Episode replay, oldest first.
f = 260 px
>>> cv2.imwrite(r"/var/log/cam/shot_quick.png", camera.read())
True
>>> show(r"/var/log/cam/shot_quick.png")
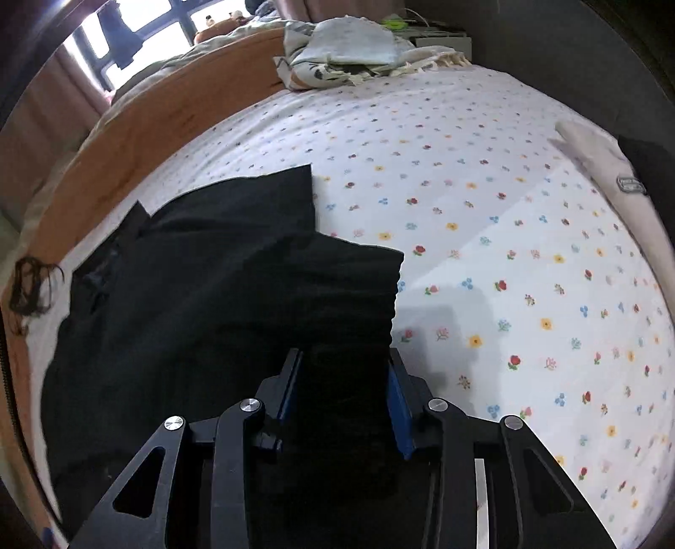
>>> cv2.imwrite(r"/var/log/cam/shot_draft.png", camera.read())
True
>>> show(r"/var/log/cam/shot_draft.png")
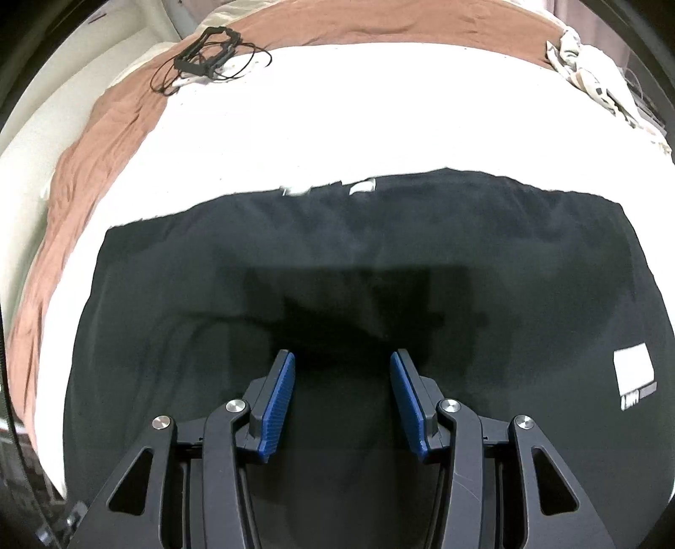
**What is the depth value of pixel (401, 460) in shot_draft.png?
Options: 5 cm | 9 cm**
9 cm

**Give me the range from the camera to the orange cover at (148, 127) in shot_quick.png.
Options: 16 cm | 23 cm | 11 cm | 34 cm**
34 cm

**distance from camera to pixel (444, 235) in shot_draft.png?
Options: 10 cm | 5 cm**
10 cm

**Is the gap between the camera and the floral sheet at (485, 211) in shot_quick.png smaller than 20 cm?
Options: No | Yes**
Yes

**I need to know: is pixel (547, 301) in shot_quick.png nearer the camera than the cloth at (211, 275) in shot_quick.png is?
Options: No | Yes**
Yes

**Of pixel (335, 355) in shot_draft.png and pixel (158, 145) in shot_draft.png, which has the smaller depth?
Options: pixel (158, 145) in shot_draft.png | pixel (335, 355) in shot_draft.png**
pixel (335, 355) in shot_draft.png

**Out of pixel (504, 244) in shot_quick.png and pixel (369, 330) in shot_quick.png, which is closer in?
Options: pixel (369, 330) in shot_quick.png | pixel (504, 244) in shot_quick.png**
pixel (369, 330) in shot_quick.png

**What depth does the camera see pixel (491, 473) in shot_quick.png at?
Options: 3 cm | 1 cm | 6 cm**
6 cm

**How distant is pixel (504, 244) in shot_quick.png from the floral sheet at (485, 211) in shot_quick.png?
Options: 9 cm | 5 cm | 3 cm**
3 cm

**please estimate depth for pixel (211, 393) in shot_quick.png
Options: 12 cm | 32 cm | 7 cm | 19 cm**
12 cm

